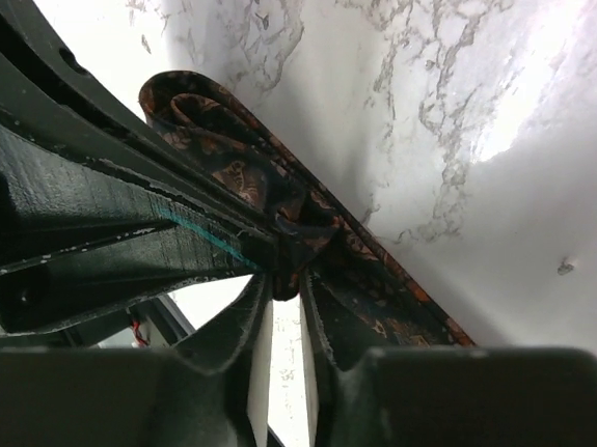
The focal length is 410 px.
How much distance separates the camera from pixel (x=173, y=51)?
Around 19.0cm.
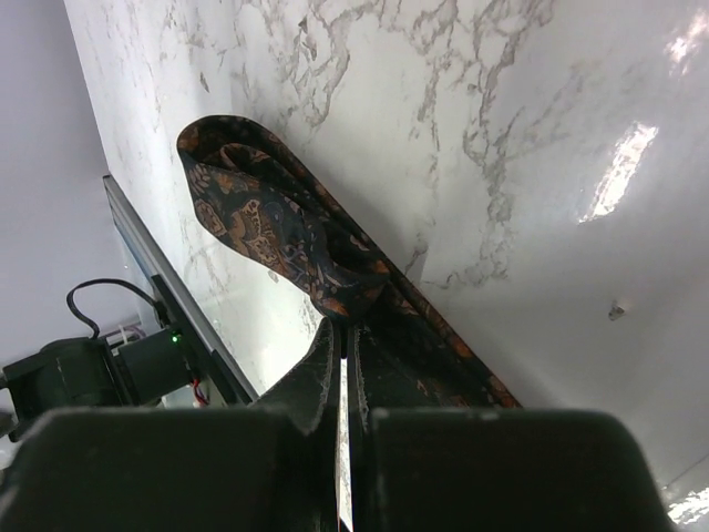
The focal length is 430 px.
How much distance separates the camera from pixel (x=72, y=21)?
Around 43.4cm.
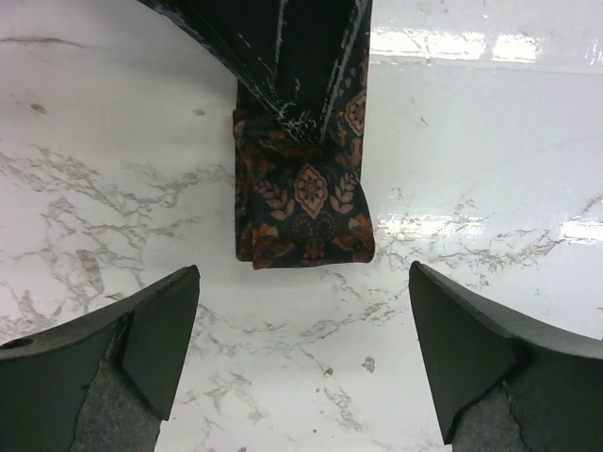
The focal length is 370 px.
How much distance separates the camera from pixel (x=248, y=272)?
Around 20.4cm.
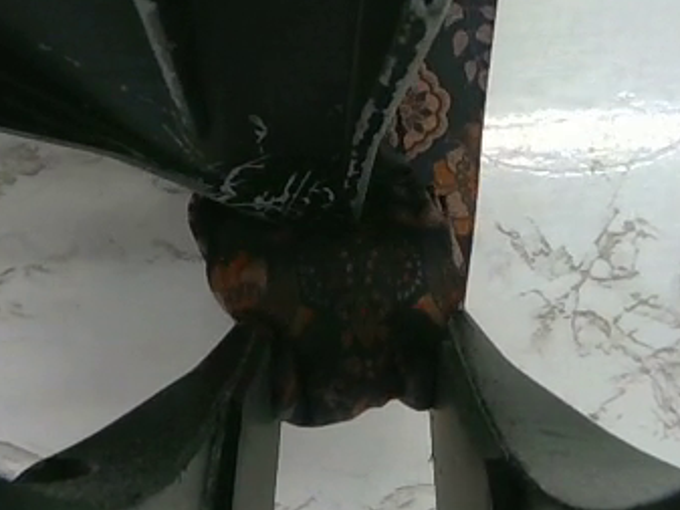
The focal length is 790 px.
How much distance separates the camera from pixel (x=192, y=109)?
Around 9.1cm.
